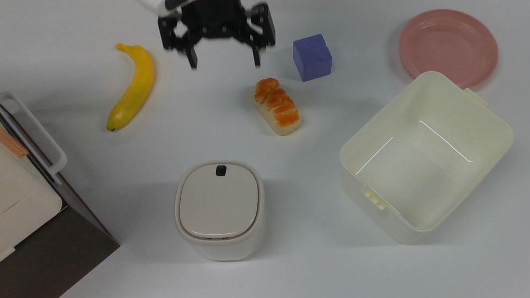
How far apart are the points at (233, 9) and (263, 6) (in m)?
0.047
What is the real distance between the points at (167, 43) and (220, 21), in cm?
10.6
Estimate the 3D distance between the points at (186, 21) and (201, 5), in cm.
6.6
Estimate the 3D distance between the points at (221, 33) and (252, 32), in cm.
4.7
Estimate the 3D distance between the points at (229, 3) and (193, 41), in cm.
9.4
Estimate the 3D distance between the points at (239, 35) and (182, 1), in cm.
12.3
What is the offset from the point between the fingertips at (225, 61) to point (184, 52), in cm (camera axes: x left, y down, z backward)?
5.3, -0.7, 3.0
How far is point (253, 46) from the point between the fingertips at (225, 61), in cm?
6.5
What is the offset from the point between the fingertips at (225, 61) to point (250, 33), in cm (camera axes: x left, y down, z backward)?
-4.1, -3.2, 3.9
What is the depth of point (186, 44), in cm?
66.7
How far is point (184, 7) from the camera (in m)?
0.589
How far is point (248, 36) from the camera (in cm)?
66.1
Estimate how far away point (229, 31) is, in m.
0.639
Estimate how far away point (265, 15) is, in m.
0.638
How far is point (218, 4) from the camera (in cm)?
57.8
